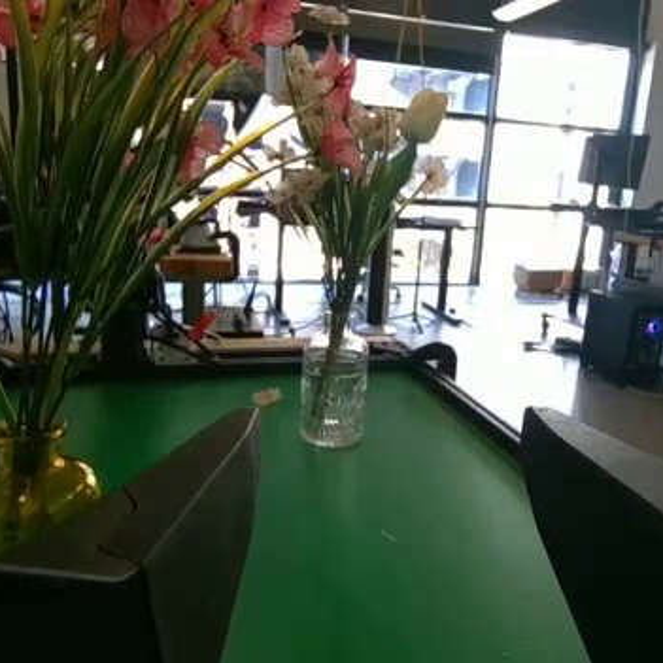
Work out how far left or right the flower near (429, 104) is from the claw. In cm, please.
right 5.4 centimeters
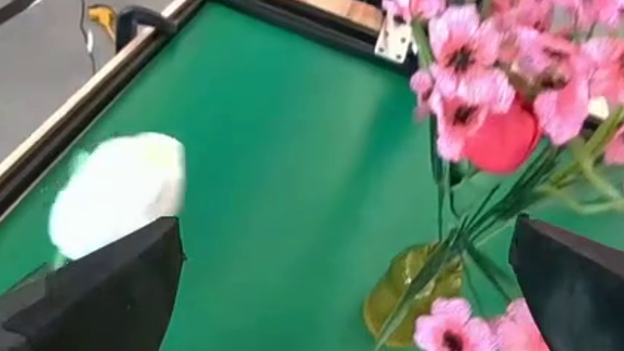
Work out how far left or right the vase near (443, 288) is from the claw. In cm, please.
right 10.4 centimeters
